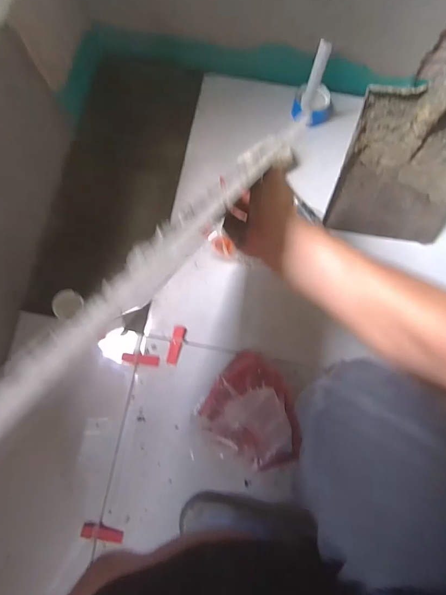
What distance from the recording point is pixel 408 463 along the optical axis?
8.77 inches

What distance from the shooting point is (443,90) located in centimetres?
48.3

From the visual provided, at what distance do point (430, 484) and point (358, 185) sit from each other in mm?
561

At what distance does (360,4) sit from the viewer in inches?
22.86

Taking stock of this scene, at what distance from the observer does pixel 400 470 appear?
0.23m

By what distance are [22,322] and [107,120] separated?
1.386 ft

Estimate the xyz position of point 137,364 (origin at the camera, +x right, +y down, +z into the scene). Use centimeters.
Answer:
(-16.4, 12.8, 66.3)

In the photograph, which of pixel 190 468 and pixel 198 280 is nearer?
pixel 190 468

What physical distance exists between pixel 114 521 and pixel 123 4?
93.5cm

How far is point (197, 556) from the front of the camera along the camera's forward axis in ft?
1.19

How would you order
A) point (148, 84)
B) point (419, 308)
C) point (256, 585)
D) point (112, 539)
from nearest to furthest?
point (419, 308), point (256, 585), point (112, 539), point (148, 84)

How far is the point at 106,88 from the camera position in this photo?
670mm

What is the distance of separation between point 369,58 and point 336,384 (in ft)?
2.26

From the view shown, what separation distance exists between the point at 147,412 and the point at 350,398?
0.49 metres

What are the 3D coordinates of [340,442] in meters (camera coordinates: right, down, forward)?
(0.083, 0.103, 0.247)

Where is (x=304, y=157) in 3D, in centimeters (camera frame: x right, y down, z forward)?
(18.8, -32.2, 79.5)

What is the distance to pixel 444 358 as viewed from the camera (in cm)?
29.5

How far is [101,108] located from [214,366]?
1.807 ft

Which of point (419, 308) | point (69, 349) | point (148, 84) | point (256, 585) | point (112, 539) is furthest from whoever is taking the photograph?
point (148, 84)

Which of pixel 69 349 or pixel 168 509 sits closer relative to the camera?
pixel 69 349

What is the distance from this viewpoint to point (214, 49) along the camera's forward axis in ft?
2.33

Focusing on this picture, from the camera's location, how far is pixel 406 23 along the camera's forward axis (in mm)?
589

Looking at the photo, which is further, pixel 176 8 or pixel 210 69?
pixel 210 69
